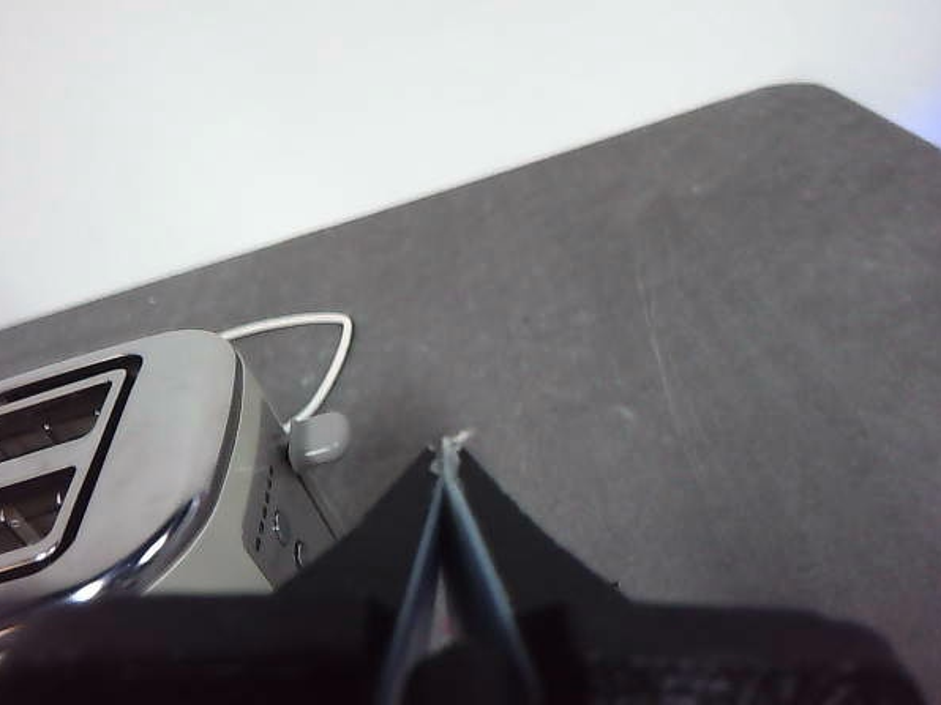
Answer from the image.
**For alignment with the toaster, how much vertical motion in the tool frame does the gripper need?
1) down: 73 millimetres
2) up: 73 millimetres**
1) down: 73 millimetres

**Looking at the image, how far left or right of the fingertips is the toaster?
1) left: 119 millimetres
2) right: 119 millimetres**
1) left: 119 millimetres

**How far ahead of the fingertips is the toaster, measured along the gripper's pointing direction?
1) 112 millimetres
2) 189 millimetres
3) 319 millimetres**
1) 112 millimetres

